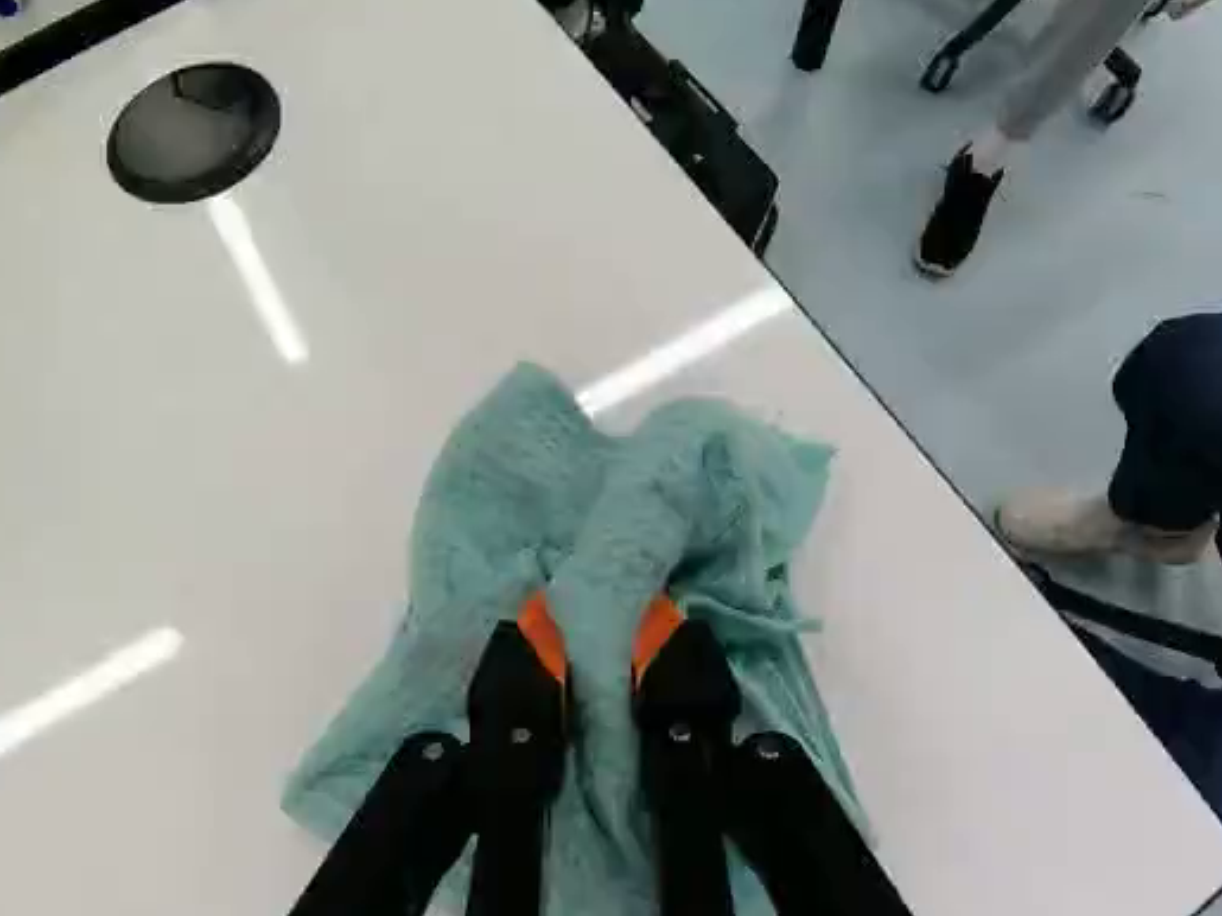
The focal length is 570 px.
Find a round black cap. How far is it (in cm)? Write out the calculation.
Pixel: (195, 131)
Edge pixels: (115, 181), (271, 87)
Size in the image = √((271 - 115)² + (181 - 87)²) = 182 px
True size ≈ 9.0 cm
Distance from the camera = focal length × true size / size in the image = 570 × 9.0 / 182 = 28.2 cm
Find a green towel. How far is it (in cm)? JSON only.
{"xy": [504, 487], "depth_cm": 18.0}
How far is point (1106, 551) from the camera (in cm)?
92.2
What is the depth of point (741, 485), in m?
0.16
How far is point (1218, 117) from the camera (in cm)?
124.4
